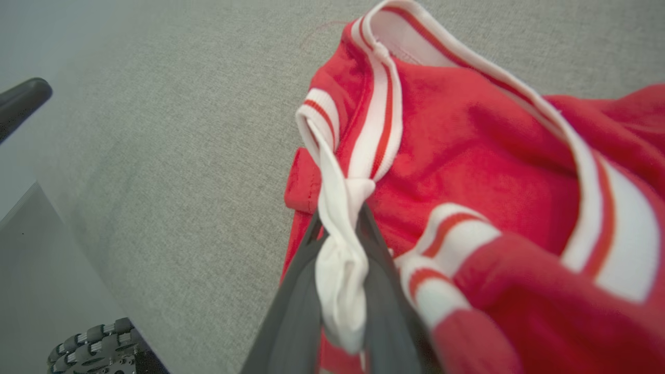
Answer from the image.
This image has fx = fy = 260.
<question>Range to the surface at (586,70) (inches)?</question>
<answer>5.1 inches</answer>
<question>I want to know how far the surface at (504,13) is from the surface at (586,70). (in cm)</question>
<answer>6.8 centimetres</answer>
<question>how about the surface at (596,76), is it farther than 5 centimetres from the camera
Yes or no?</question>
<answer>Yes</answer>
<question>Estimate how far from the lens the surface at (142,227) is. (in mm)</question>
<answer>182 millimetres</answer>
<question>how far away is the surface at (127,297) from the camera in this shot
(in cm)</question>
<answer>18.3 centimetres</answer>
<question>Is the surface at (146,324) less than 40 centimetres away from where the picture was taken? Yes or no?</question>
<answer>Yes</answer>
